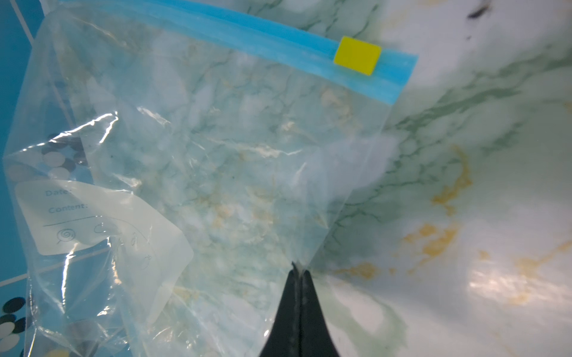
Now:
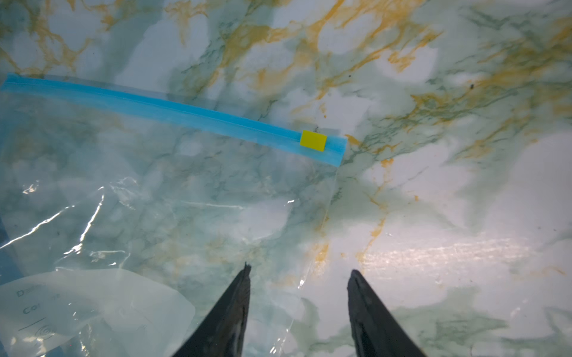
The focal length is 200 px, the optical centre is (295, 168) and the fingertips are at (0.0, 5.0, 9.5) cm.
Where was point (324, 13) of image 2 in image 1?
out of view
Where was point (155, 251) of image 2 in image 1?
[181, 193]
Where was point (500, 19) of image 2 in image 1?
out of view
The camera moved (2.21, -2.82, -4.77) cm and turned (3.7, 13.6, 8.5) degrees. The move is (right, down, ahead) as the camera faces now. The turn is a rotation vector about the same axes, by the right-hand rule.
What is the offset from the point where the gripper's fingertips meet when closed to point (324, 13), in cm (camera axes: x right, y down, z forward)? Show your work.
Match in image 1: out of view, so can't triangulate
Estimated depth ≈ 10.4 cm
Right of the camera ≈ 1.5 cm
Down from the camera ≈ -7.5 cm
From the fingertips = (right, down, depth) − fingertips = (1.5, -7.5, 10.4) − (0.0, 5.0, 9.5) = (1.5, -12.5, 0.9) cm
Between the fingers? no
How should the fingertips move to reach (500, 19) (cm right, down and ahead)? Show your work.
Match in image 1: out of view, so can't triangulate
Estimated depth ≈ 9.0 cm
Right of the camera ≈ 9.3 cm
Down from the camera ≈ -6.3 cm
From the fingertips = (right, down, depth) − fingertips = (9.3, -6.3, 9.0) − (0.0, 5.0, 9.5) = (9.3, -11.3, -0.5) cm
Between the fingers? no
